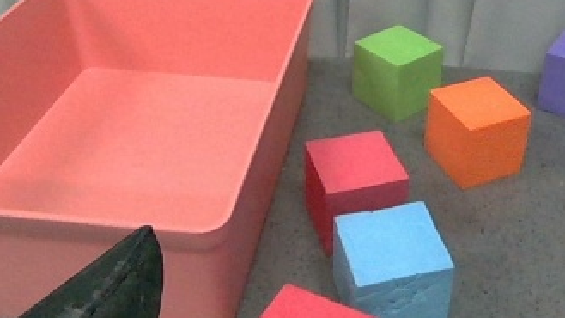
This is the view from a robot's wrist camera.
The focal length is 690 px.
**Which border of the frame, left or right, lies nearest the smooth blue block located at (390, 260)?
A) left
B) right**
B

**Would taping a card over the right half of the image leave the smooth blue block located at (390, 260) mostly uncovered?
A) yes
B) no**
B

